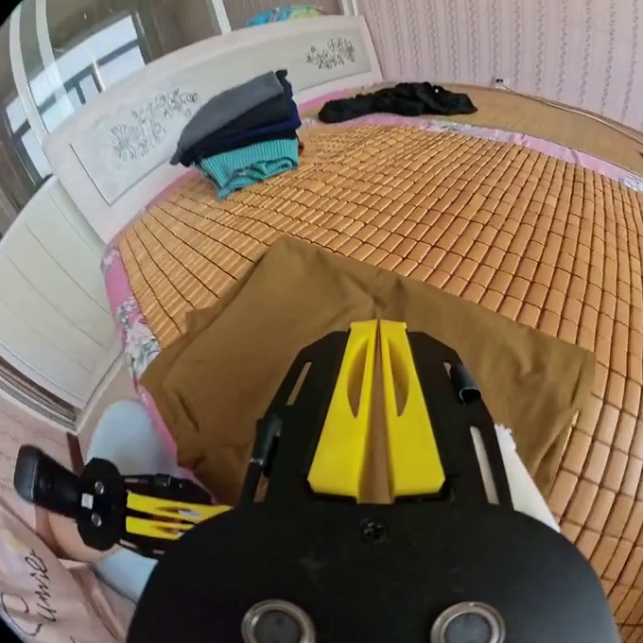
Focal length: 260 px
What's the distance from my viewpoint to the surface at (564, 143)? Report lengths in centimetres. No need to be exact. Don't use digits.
forty-one centimetres

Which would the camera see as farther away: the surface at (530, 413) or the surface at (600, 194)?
the surface at (600, 194)

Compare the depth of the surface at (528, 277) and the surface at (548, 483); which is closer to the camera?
the surface at (548, 483)

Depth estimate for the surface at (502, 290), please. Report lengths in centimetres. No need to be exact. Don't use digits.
twenty-five centimetres

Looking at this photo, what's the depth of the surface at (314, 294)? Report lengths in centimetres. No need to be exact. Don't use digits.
thirty centimetres

